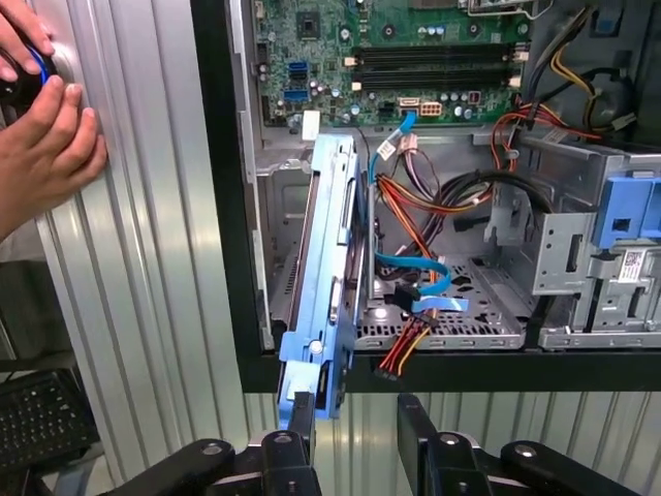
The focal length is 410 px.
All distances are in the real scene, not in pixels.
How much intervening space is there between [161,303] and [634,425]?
629 millimetres

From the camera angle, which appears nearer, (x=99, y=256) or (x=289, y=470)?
(x=289, y=470)

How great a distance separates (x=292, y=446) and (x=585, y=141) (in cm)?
37.6

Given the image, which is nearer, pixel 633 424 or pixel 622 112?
pixel 622 112

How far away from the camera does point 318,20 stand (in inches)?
14.18

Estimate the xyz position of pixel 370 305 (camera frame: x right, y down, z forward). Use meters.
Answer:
(0.035, 0.045, 0.357)

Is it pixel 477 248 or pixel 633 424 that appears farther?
pixel 633 424

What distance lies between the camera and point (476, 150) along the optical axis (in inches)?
16.14

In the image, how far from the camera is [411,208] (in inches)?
15.32

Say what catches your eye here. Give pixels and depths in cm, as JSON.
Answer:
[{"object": "disk", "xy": [328, 259], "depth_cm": 20.9}]

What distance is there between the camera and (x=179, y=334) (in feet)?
1.678

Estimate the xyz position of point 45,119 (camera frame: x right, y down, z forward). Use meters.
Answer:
(-0.265, -0.125, 0.376)

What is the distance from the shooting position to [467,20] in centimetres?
35.8

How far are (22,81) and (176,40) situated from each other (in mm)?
141

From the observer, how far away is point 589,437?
0.541 meters

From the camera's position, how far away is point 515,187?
14.47 inches

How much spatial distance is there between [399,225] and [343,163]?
230 mm

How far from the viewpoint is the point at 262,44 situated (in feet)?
1.195
